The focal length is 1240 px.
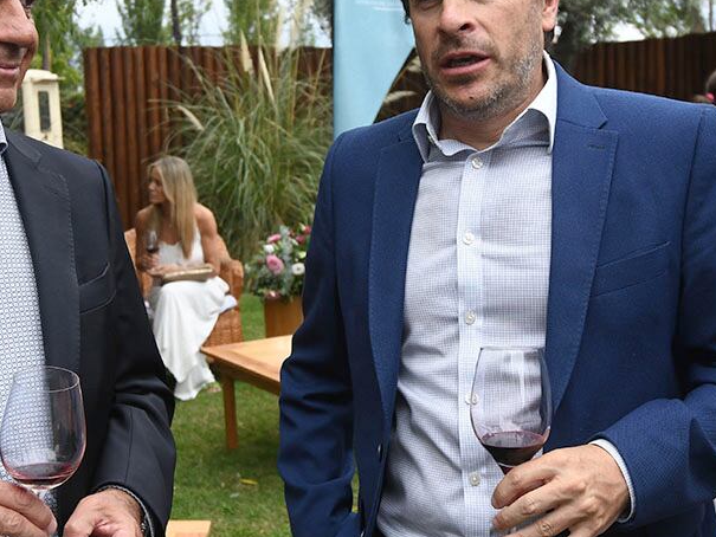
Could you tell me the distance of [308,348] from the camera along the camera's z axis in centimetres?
233

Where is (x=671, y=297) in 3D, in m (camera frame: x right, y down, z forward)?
(0.49, 0.05, 1.97)

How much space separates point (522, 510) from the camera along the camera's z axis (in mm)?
1690

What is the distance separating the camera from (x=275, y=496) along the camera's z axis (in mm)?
6387

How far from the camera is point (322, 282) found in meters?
2.28

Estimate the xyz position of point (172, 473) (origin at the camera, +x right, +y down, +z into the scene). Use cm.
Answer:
(-32, 36, 213)

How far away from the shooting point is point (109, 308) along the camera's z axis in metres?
2.07

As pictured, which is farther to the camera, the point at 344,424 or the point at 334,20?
the point at 334,20

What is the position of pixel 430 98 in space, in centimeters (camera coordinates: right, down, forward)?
(13, -30, 220)

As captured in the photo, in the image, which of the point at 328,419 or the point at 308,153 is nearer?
the point at 328,419

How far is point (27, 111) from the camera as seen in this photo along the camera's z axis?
1041cm

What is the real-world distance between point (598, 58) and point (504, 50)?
47.6 feet

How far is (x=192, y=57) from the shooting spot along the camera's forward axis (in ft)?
44.2

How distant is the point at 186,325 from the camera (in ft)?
27.6

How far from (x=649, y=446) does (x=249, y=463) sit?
5.35m

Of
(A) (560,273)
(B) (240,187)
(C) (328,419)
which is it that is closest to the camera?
(A) (560,273)

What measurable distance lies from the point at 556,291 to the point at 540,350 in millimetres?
247

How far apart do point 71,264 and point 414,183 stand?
60 centimetres

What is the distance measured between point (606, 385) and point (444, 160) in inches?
18.7

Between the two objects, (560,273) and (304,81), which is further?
(304,81)

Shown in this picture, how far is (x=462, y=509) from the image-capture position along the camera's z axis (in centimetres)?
197

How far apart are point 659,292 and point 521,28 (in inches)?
19.1

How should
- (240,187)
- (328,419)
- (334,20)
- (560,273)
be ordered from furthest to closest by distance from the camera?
1. (240,187)
2. (334,20)
3. (328,419)
4. (560,273)
